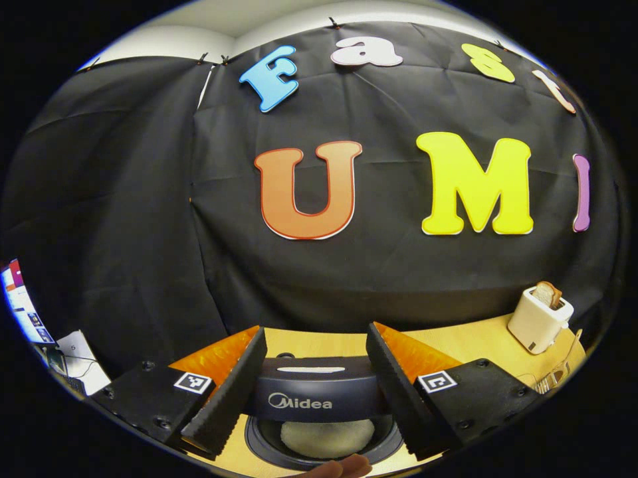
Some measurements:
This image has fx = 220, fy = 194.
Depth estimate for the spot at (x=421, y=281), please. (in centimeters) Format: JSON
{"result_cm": 49.0}

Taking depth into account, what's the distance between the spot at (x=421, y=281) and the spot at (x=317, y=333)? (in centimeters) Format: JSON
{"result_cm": 38.0}

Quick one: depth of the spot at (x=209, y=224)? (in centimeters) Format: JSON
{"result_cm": 64.1}

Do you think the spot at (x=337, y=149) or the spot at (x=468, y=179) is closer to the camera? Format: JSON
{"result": "spot at (x=468, y=179)"}

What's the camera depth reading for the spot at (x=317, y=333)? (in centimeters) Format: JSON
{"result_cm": 62.5}

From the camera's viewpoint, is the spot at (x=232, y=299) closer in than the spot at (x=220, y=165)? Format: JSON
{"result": false}

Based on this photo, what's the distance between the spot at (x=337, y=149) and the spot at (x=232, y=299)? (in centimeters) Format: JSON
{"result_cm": 67.6}

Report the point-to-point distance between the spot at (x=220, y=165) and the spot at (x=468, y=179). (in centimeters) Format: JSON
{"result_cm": 72.0}

